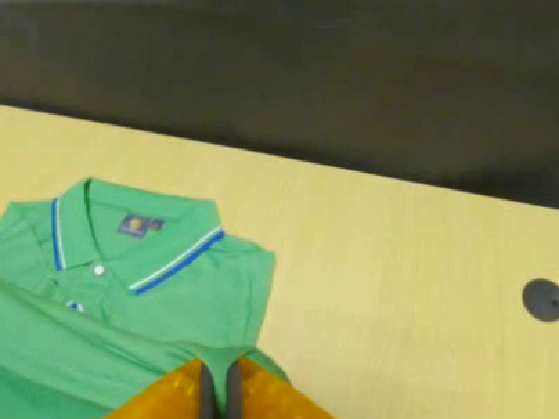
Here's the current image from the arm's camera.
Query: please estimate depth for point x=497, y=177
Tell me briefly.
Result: The distance between the lens and point x=497, y=177 is 46.0 cm.
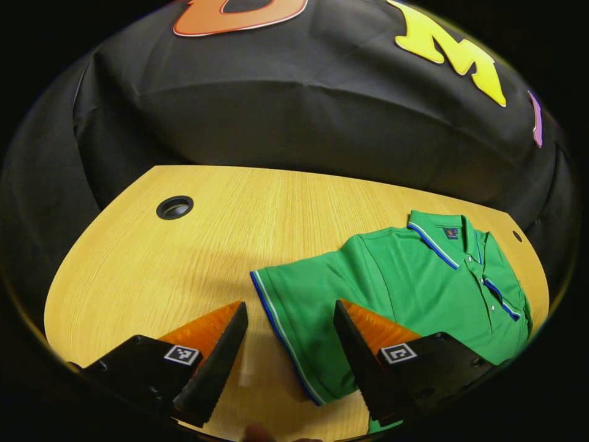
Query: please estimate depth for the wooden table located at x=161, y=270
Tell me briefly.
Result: The distance between the lens and the wooden table located at x=161, y=270 is 15.0 cm.
